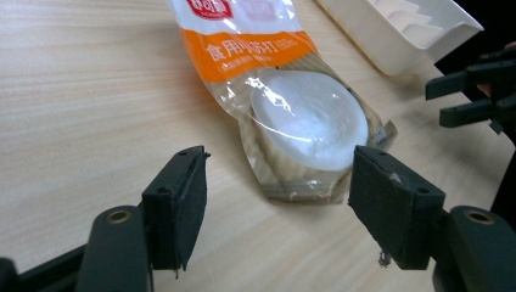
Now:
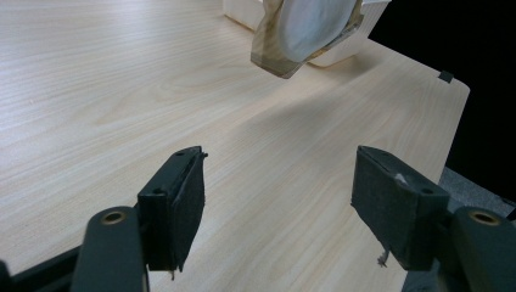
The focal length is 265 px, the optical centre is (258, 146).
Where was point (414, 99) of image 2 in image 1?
[465, 139]
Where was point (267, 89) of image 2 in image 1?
hidden
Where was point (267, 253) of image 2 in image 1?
[315, 257]
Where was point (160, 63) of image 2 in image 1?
hidden
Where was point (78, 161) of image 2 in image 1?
[136, 90]
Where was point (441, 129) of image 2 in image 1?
[486, 179]
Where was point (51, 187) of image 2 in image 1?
[104, 111]
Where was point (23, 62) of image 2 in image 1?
out of view
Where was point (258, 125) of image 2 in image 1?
hidden
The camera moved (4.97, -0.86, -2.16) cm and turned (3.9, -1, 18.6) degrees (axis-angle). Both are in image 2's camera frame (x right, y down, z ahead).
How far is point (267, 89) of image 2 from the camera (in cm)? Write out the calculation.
Match in image 1: hidden, so can't triangulate
Depth by eye ≈ 30.7 cm
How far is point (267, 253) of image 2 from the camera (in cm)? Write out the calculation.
Match in image 1: (315, 257)
Lens distortion: small
Without the rotation = (315, 257) rotated by (-3.9, 1, -18.6) degrees = (358, 253)
Disparity in x = 358 - 267 = 91 px
Pixels from centre = 358 - 258 = 100 px
Depth = (focal length · move right - pixels from centre · move ahead) / disparity = (265 · 4.97 - 100 · (-2.16)) / 91 = (1317.05 - (-216)) / 91 = 1533.05 / 91 = 16.8 cm
